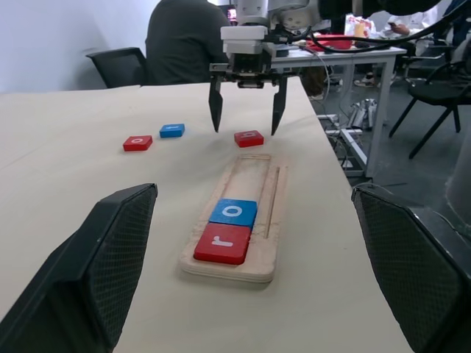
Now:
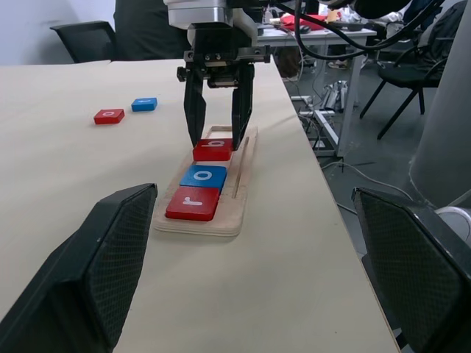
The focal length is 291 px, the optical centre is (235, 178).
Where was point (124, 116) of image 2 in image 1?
[152, 143]
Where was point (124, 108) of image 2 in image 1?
[152, 135]
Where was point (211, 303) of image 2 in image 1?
out of view
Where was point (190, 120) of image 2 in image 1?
moved
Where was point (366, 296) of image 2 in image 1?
out of view
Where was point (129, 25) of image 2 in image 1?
[159, 51]
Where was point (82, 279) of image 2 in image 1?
on the gripper
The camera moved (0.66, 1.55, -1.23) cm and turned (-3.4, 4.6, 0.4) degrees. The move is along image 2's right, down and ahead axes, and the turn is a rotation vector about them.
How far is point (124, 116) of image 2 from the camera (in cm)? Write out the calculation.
In image 1: (152, 143)
Lens distortion: small
Without the rotation = (152, 143) rotated by (3.4, -4.6, -0.4) degrees = (125, 125)
Parallax in y = 125 - 116 = 9 px, too small to triangulate
Depth by eye ~ 42.2 cm
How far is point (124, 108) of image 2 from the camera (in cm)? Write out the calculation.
In image 1: (152, 135)
Lens distortion: small
Without the rotation = (152, 135) rotated by (3.4, -4.6, -0.4) degrees = (125, 116)
Parallax in y = 116 - 108 = 8 px, too small to triangulate
Depth by eye ~ 45.2 cm
